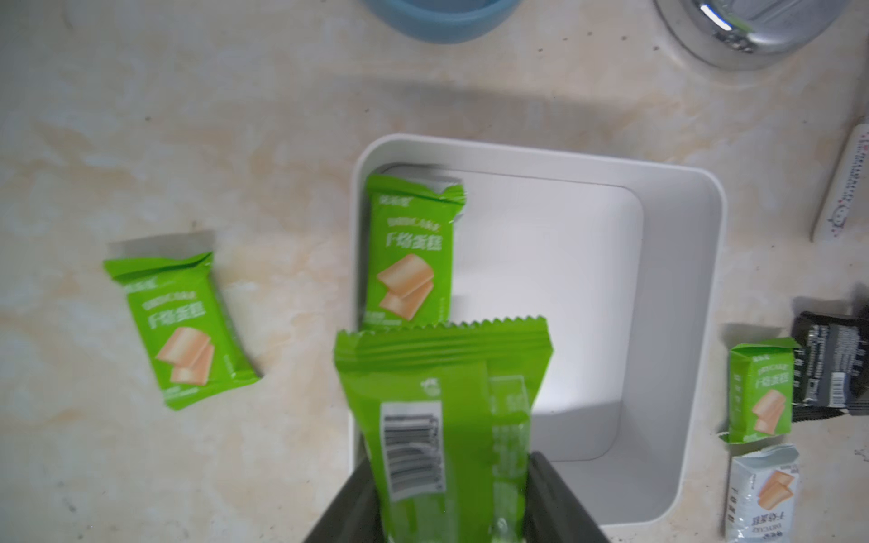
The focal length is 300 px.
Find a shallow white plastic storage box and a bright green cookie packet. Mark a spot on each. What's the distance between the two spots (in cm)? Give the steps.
Shallow white plastic storage box: pixel (589, 238), depth ≈ 19.9 cm
Bright green cookie packet: pixel (200, 364), depth ≈ 17.3 cm
Difference across the image ≈ 24.5 cm
Depth difference = 19.9 − 17.3 = 2.6 cm
Total distance = √(difference across the image² + depth difference²) = √(24.5² + 2.6²) = 24.6 cm
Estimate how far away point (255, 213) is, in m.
0.175
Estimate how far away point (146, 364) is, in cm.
17.9
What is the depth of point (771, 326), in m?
0.227
